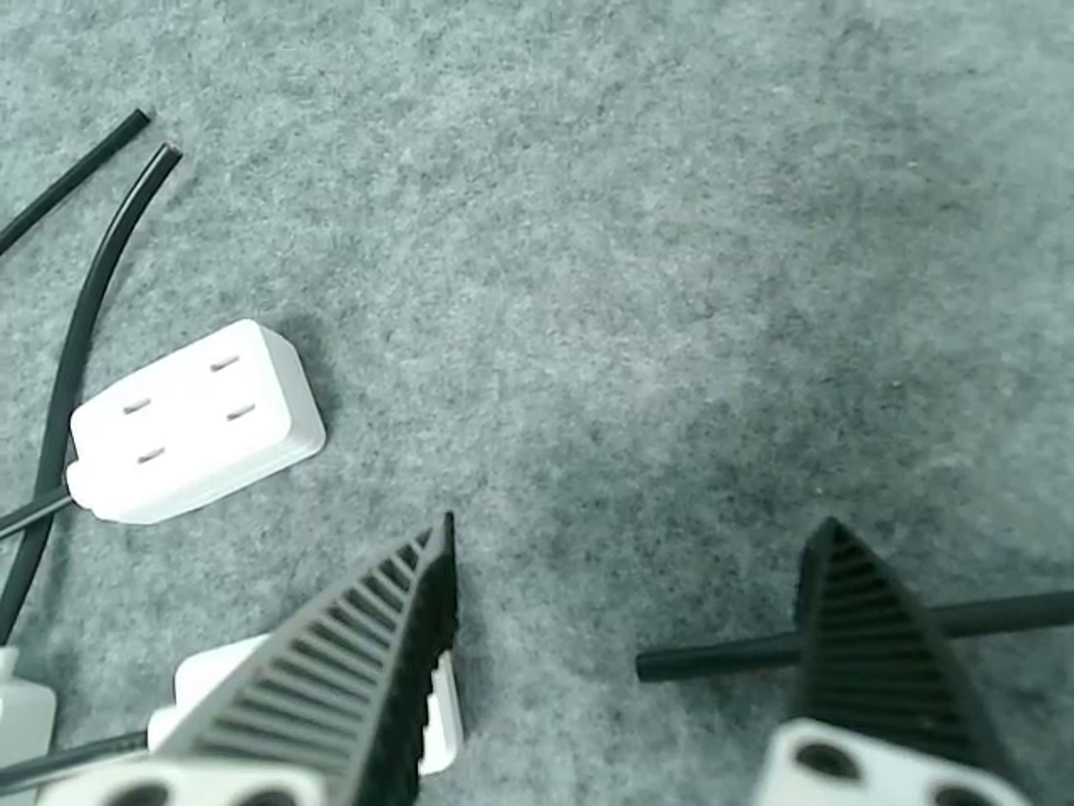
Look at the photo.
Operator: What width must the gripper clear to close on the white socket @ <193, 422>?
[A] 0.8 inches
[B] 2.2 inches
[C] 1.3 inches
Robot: C
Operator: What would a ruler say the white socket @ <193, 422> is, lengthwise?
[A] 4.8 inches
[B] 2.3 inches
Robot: B
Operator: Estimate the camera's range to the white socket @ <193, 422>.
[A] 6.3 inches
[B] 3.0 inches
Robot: A
